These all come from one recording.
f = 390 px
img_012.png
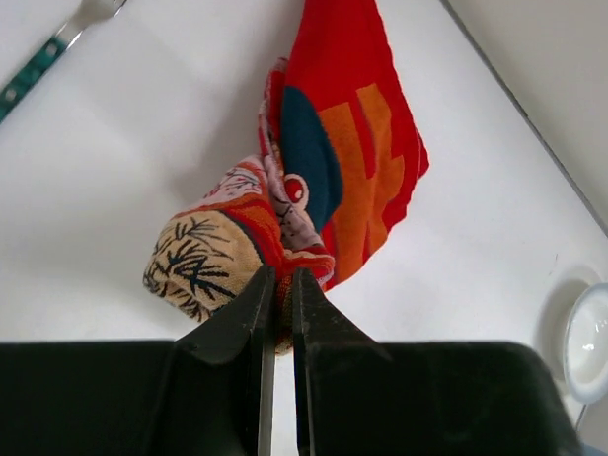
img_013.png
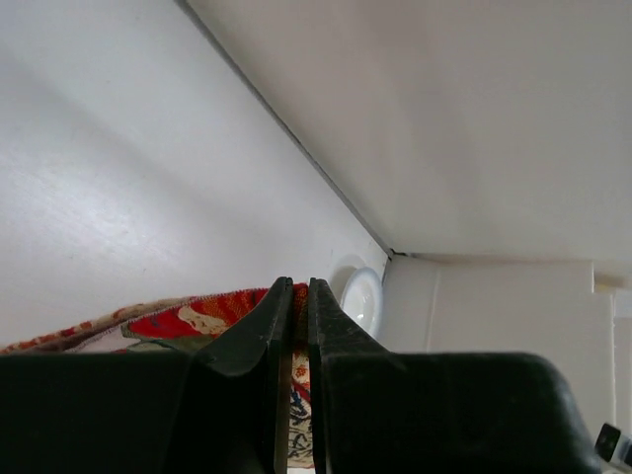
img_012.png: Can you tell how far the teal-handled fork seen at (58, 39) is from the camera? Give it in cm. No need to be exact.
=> 30 centimeters
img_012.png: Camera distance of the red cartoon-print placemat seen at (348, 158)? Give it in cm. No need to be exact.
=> 36 centimeters
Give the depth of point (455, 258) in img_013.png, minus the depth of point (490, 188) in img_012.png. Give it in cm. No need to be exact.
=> 47 centimeters
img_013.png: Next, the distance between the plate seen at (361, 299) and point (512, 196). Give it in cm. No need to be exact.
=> 43 centimeters
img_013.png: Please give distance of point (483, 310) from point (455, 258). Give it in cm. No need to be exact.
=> 15 centimeters
